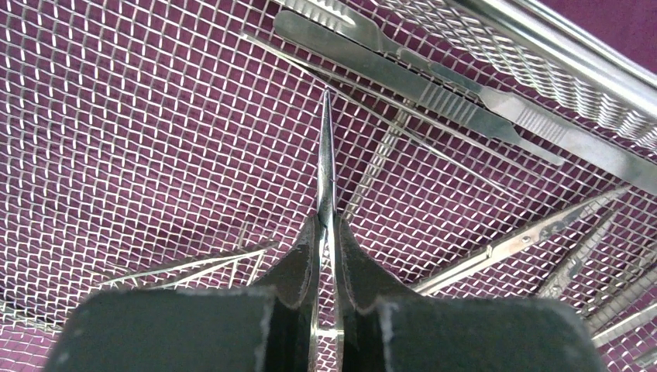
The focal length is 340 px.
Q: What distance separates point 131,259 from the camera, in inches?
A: 6.6 in
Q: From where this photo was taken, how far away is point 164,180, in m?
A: 0.149 m
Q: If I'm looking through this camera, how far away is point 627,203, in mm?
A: 153 mm
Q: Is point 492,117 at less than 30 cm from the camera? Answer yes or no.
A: yes
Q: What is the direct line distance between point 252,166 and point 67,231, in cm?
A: 9.9 cm
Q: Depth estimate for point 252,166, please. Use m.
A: 0.144 m
